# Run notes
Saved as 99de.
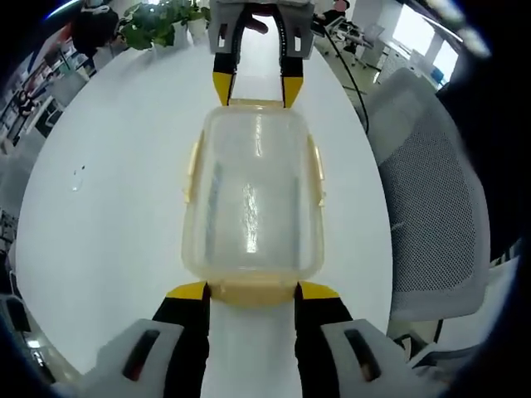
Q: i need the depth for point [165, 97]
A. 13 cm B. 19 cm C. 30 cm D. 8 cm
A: C.
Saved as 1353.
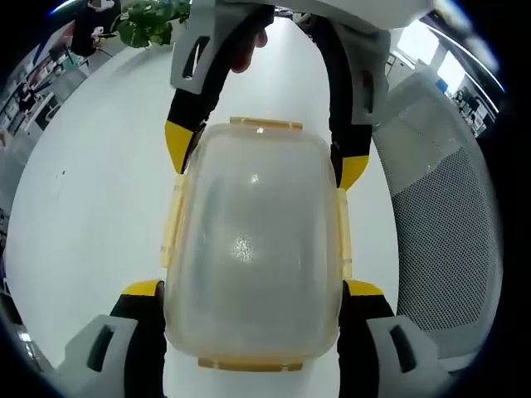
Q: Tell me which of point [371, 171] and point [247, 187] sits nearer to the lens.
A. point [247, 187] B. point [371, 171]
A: A.
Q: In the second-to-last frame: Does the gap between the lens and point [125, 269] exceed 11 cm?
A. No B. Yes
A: B.
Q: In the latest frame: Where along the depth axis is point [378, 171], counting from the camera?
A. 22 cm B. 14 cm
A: A.
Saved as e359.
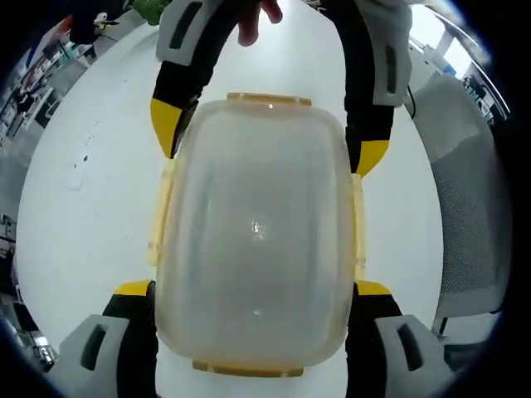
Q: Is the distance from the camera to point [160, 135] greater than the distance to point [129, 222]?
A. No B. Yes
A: A.
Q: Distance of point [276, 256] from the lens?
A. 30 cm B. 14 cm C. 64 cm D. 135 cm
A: B.
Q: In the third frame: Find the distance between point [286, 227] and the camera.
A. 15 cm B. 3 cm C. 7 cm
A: A.
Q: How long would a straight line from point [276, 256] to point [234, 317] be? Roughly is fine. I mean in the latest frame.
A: 7 cm
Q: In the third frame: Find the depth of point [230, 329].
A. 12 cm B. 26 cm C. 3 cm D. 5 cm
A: A.
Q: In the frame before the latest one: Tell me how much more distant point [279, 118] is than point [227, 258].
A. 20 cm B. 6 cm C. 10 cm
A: C.
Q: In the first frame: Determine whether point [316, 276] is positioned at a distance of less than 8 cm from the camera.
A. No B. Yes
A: A.
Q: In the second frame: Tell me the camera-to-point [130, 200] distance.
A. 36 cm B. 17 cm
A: B.
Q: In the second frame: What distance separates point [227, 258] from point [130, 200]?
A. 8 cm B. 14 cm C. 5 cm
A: B.
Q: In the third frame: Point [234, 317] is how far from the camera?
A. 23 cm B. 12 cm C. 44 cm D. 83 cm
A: B.
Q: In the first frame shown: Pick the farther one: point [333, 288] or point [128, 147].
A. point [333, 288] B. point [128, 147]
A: B.
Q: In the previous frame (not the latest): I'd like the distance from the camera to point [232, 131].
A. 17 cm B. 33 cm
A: A.
